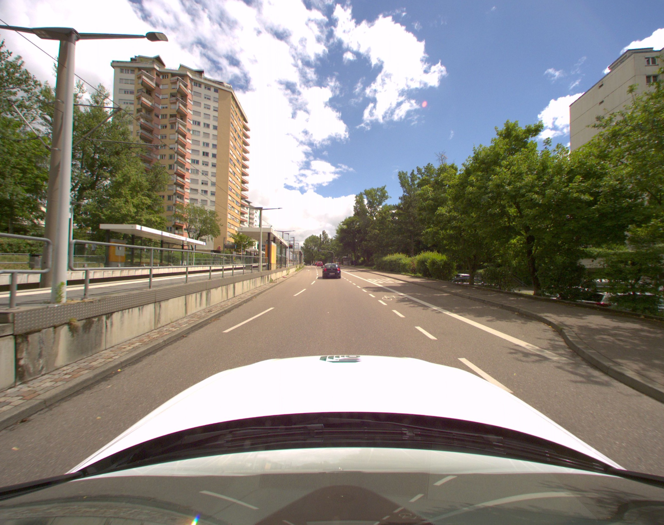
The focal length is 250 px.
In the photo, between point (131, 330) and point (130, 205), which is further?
point (130, 205)

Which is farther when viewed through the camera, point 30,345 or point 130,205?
point 130,205

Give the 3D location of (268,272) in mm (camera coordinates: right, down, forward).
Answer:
(-4656, 770, 17059)

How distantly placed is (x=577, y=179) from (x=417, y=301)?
251 inches

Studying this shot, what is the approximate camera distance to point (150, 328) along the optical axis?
5.19 meters

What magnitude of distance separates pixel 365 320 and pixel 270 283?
1145cm

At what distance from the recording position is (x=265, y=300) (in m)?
10.1

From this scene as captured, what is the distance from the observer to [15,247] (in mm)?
22851

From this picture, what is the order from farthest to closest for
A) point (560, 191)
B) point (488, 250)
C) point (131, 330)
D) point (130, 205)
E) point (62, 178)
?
1. point (130, 205)
2. point (488, 250)
3. point (560, 191)
4. point (131, 330)
5. point (62, 178)

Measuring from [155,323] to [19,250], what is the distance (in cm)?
3130

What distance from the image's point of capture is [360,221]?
59.2 meters

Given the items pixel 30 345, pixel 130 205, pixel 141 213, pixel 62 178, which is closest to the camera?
pixel 30 345

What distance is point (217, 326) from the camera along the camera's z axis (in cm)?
611

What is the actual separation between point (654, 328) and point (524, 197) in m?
4.77

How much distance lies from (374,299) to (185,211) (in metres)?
58.1

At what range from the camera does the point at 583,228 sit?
762 centimetres

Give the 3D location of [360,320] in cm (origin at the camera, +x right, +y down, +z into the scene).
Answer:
(62, 155, 656)

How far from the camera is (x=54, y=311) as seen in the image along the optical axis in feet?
10.9

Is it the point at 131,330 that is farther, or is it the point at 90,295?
the point at 131,330

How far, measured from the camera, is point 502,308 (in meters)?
7.81

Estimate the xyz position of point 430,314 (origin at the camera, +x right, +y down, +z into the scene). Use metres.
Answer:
(2.69, 1.51, 7.10)

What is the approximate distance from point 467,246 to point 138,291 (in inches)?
544

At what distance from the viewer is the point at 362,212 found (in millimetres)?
59332
